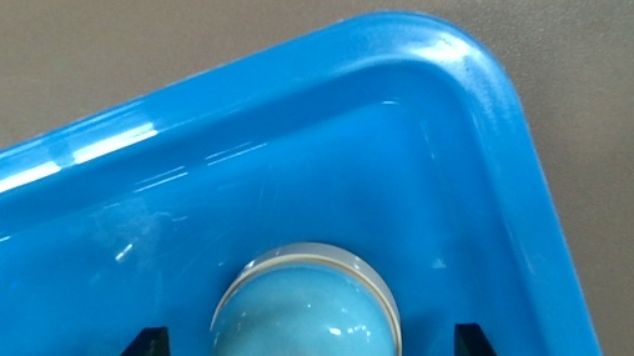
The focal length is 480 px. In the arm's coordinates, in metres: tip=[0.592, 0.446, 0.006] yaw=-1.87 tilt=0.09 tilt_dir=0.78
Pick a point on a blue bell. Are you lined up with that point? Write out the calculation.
Blue bell: at (307, 342)
Spot straight below the gripper: (312, 334)
Gap right in the image ≈ 0.003 m
Gap up in the image ≈ 0.010 m
Image right, in the arm's axes = (cos(yaw), sin(yaw)) = (cos(-1.87), sin(-1.87)) = (-0.295, -0.956)
Image up, in the arm's axes = (-sin(yaw), cos(yaw)) = (0.956, -0.295)
Move = gap right · image right + gap up · image up = 0.003 · (-0.295, -0.956) + 0.010 · (0.956, -0.295) = (0.009, -0.006) m
Goal = tip + move = (0.592, 0.446) + (0.009, -0.006) = (0.601, 0.440) m
Length of the move = √(0.009² + (-0.006)²) = 0.011 m
Lined up (within 0.02 m)? 0.011 < 0.02, so yes
